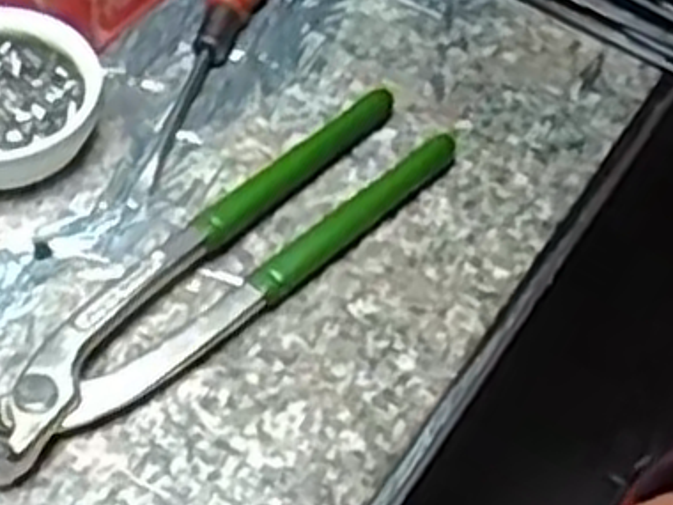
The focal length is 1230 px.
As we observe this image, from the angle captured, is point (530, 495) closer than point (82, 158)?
No

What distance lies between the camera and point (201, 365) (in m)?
0.388

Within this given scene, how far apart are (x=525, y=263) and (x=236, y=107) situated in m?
0.123

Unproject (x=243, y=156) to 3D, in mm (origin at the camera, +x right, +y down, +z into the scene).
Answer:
(-34, -35, 445)

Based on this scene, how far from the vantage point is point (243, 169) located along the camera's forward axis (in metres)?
0.441

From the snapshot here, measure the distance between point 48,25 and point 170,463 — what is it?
0.172m

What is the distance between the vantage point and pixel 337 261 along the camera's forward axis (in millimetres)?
419

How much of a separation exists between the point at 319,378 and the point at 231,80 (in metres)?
0.136

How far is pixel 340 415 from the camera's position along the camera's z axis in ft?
1.254

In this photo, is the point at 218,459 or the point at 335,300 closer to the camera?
the point at 218,459

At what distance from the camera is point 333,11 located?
1.637ft

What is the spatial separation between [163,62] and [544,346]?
0.544m

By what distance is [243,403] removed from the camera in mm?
382

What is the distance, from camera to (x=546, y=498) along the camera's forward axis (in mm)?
965

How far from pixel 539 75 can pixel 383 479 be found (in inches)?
7.59

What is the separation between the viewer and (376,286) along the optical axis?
1.363 ft

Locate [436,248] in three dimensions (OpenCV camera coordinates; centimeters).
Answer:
(3.5, -0.1, 42.7)

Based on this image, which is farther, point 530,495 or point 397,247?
point 530,495

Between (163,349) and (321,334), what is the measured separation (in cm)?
5.1

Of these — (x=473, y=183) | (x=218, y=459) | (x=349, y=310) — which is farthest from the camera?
(x=473, y=183)

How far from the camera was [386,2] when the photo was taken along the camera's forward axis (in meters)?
0.505

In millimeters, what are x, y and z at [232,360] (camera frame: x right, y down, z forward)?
(-33, 34, 391)

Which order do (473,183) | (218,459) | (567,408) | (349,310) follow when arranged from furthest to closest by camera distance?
(567,408) > (473,183) > (349,310) > (218,459)
